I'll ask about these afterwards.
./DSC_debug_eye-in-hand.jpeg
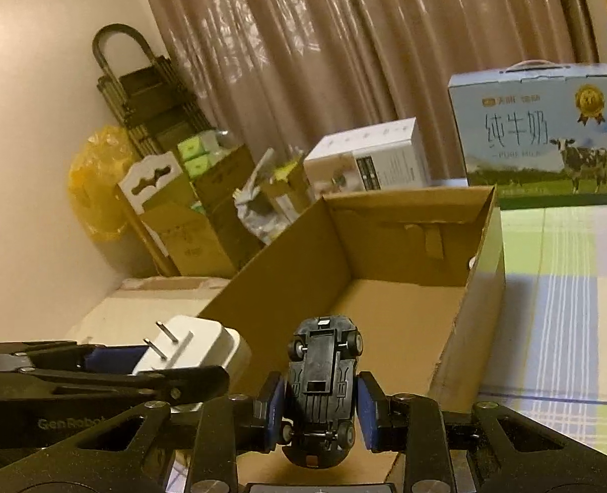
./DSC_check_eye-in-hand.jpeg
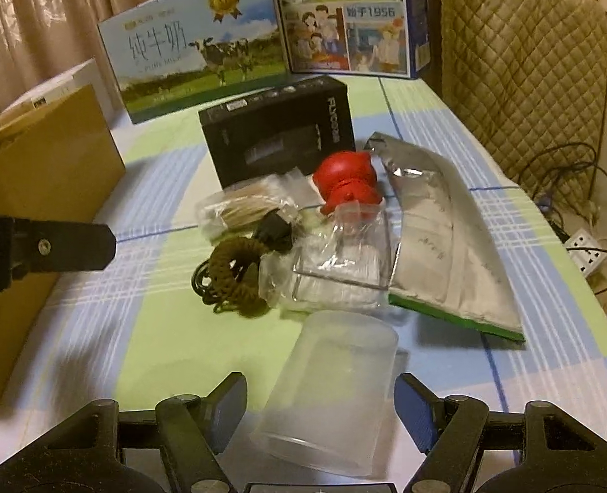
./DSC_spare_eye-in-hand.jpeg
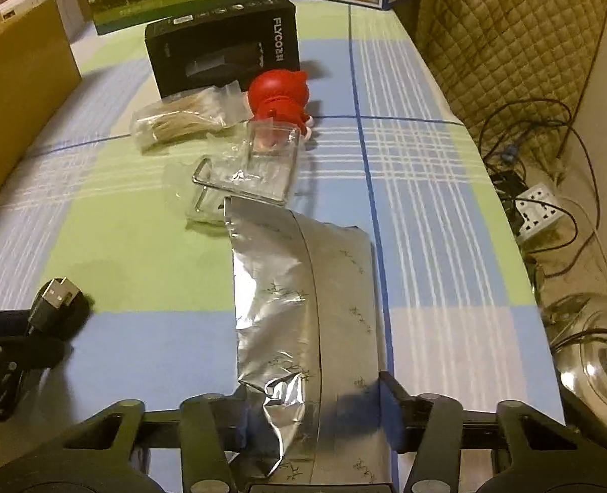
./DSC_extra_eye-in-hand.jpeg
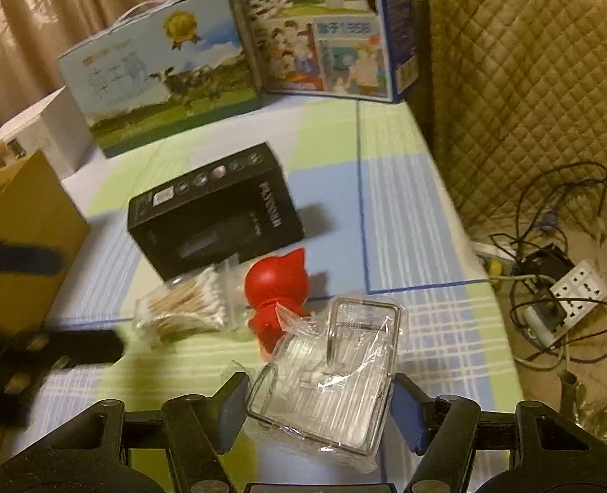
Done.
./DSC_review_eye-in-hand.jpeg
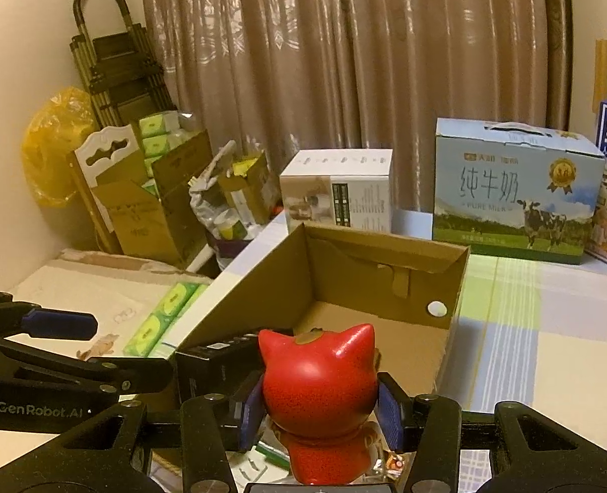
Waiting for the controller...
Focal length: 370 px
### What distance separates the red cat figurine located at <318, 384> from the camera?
Approx. 11 cm.

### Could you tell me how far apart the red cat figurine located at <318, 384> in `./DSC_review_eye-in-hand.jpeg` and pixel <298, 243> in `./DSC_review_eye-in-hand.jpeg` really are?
Approx. 37 cm.

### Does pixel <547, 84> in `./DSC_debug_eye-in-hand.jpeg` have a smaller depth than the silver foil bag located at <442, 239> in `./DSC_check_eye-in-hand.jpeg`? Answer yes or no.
No.

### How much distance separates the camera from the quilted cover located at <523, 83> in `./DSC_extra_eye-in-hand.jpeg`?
Approx. 50 cm.

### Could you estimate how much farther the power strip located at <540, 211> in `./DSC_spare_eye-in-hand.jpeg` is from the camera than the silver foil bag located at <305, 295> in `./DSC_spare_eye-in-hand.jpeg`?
Approx. 43 cm.

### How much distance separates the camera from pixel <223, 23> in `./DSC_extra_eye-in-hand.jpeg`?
Approx. 43 cm.

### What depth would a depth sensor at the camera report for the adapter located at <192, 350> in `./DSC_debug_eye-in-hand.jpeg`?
Approx. 19 cm.

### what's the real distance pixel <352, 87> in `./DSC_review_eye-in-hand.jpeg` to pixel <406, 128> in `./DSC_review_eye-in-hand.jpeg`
Approx. 27 cm.

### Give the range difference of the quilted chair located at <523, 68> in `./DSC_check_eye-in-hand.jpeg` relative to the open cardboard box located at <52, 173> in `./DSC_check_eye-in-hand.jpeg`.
Approx. 26 cm.

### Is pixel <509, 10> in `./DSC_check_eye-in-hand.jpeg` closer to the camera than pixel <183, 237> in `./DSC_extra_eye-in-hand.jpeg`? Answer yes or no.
No.

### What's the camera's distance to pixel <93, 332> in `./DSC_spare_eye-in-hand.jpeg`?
Approx. 19 cm.

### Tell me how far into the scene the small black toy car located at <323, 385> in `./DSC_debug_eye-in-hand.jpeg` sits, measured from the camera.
Approx. 12 cm.

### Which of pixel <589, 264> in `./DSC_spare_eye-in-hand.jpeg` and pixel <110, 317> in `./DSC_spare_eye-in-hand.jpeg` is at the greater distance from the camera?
Pixel <589, 264> in `./DSC_spare_eye-in-hand.jpeg`.

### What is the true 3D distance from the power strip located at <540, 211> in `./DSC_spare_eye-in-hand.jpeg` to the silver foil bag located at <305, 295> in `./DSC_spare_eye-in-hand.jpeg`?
Approx. 60 cm.

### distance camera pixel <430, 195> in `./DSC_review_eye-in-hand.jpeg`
Approx. 153 cm.

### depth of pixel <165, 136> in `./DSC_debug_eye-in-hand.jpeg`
Approx. 175 cm.

